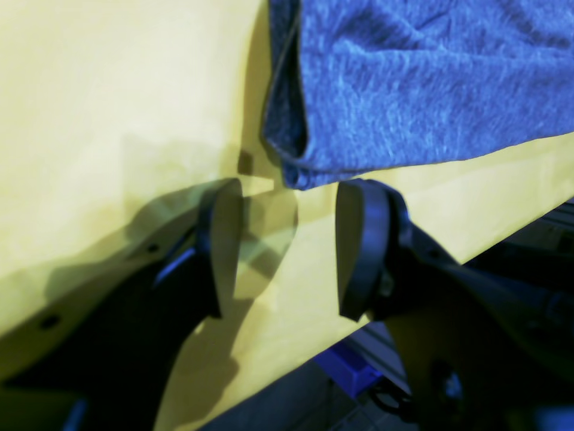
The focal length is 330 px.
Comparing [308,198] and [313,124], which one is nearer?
[313,124]

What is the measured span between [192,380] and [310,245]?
0.073m

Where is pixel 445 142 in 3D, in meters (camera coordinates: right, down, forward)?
(0.077, -0.035, 0.155)

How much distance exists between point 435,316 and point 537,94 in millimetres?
188

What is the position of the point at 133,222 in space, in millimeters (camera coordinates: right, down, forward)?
(-46, 2, 99)

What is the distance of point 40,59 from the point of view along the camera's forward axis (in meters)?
0.076

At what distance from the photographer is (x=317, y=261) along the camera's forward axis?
0.500 ft

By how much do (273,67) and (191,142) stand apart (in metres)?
0.037

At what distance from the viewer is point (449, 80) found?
0.454 feet

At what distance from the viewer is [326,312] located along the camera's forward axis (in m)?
0.168

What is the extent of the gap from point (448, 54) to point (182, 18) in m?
0.106

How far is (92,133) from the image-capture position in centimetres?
8.6

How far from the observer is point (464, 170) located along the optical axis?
203 millimetres

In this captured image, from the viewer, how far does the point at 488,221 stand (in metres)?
0.249

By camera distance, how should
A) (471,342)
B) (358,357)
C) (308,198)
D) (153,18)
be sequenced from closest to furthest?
(471,342), (153,18), (308,198), (358,357)

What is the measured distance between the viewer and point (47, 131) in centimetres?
8.1

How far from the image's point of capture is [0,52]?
7.2cm

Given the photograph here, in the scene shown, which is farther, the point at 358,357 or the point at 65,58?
the point at 358,357

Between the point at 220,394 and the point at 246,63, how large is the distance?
133 mm

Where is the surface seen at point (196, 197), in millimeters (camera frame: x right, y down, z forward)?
(-30, -6, 108)

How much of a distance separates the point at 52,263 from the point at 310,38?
9.4 centimetres

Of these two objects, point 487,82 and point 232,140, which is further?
point 487,82

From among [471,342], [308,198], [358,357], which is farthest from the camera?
[358,357]
